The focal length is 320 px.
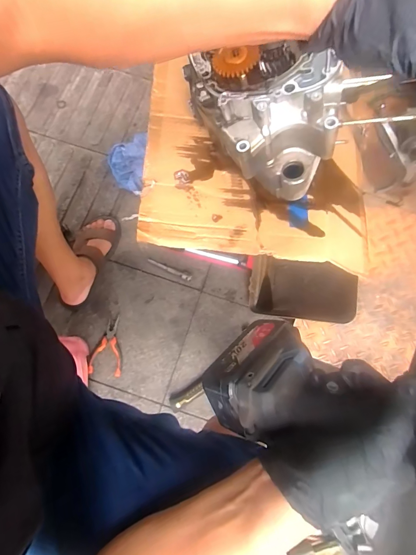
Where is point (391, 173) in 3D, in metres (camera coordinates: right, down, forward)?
(0.454, -0.256, 0.792)

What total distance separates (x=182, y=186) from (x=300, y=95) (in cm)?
22.7

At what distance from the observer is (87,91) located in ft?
3.214

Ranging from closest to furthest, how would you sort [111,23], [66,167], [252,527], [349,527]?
[252,527] → [111,23] → [349,527] → [66,167]

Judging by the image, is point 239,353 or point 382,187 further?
point 382,187

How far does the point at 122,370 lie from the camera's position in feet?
2.613

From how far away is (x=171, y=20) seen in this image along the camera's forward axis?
23.2 centimetres

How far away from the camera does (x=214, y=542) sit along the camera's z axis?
0.762 feet

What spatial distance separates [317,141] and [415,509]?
81.6 cm

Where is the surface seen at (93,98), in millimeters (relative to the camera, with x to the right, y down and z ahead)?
(-348, -544, 973)

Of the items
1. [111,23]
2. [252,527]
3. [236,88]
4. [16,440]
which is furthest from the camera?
[236,88]

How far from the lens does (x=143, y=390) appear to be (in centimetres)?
78.9

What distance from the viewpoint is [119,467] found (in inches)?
13.52

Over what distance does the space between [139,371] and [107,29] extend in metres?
0.706

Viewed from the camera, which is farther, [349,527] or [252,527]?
[349,527]

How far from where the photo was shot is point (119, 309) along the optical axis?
82.9 centimetres

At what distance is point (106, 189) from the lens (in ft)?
2.995

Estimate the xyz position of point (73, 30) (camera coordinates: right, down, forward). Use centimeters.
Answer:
(-10.2, -18.7, 24.3)

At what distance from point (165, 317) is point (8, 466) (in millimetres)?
576

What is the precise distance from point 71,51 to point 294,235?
0.393m

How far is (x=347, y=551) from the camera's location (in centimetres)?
69.9

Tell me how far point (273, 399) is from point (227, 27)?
285 millimetres
